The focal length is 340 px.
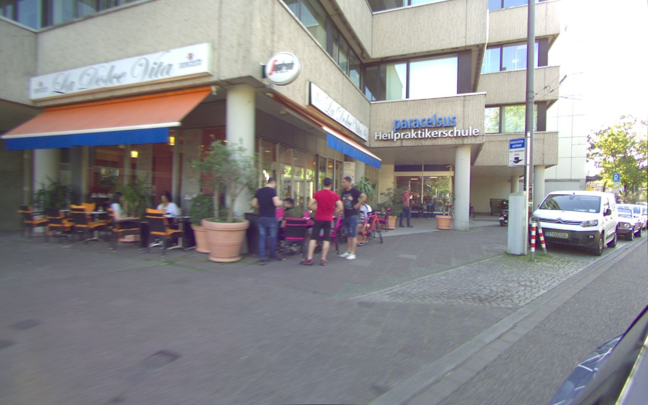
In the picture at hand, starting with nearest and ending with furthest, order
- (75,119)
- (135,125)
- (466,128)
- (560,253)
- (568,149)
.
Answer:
(135,125), (75,119), (560,253), (466,128), (568,149)

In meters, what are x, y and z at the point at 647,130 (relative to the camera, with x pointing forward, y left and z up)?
(47.03, -46.02, 9.20)

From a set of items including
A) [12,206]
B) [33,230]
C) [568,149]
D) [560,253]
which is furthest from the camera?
[568,149]

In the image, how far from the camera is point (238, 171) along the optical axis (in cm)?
697

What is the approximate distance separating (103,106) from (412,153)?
13757 mm

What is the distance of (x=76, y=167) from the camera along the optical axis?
10.8 meters

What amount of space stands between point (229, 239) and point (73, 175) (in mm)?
7685

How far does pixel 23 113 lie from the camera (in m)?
9.78

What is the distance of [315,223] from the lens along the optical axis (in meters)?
6.88

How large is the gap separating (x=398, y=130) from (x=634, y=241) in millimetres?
9771

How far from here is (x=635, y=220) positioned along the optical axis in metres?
13.5

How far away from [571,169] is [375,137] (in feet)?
90.8

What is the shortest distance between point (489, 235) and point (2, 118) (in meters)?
16.3

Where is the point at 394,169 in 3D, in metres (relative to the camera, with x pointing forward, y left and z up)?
(22.73, -5.07, 1.88)

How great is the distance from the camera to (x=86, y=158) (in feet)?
35.8

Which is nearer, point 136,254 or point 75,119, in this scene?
point 136,254

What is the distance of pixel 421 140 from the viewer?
14414mm

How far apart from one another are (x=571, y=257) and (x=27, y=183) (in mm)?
16759

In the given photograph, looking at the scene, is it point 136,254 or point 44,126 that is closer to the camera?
point 136,254

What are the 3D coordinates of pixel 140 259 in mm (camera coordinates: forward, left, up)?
(6352, 3389, -1108)

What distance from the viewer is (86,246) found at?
24.5ft

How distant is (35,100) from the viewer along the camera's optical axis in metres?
9.14

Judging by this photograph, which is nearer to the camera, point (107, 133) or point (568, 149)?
point (107, 133)
